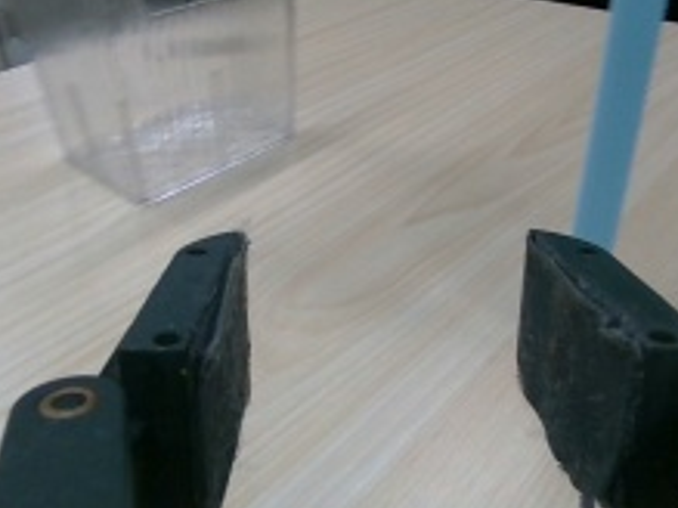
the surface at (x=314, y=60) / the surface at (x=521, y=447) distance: 13 in.
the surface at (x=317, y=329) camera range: 9 in.
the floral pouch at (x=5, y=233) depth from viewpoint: Floral pouch not found.
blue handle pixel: (x=636, y=35)
